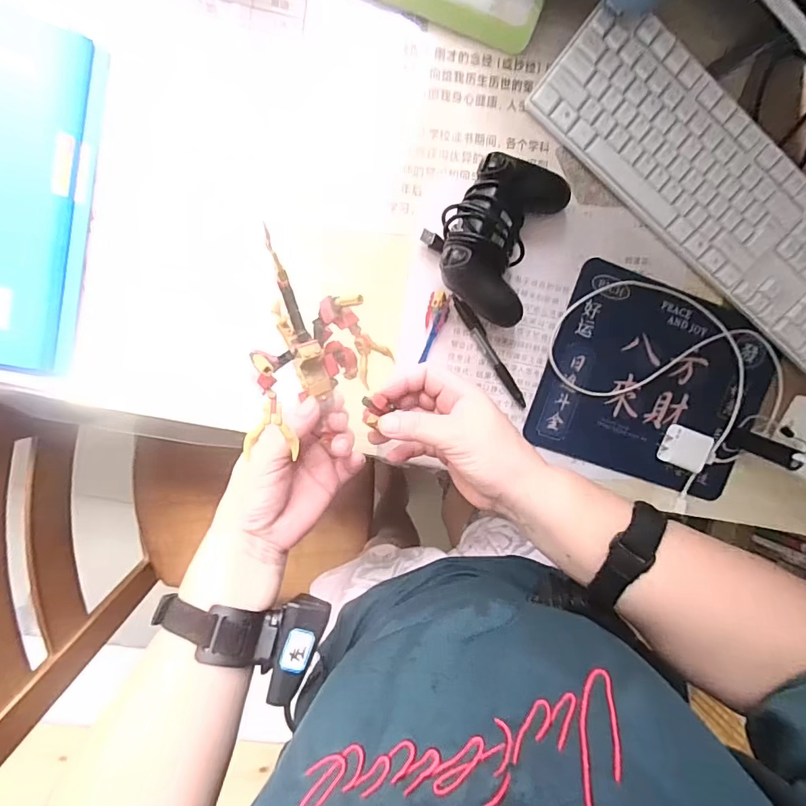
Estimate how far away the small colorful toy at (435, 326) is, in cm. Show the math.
Opposite edges: (441, 291), (424, 362)
Real span across the view ≈ 7.5 cm
Span in pixels = √((441 - 424)² + (362 - 291)²) = 73 px
Focal length ≈ 460 px
Distance from the camera = focal length × real span / span in pixels = 460 × 7.5 / 73 = 47.3 cm
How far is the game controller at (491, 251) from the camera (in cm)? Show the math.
Opposite edges: (539, 165), (478, 316)
Real span across the view ≈ 15.5 cm
Span in pixels = √((539 - 478)² + (316 - 165)²) = 163 px
Distance from the camera = focal length × real span / span in pixels = 460 × 15.5 / 163 = 43.7 cm
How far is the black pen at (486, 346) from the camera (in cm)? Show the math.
Opposite edges: (455, 296), (522, 409)
Real span across the view ≈ 14.0 cm
Span in pixels = √((522 - 455)² + (409 - 296)²) = 131 px
Distance from the camera = focal length × real span / span in pixels = 460 × 14.0 / 131 = 49.2 cm
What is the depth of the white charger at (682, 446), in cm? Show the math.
Opposite edges: (661, 440), (712, 460)
Real span across the view ≈ 6.1 cm
Span in pixels = √((712 - 661)² + (460 - 440)²) = 55 px
Distance from the camera = focal length × real span / span in pixels = 460 × 6.1 / 55 = 51.0 cm
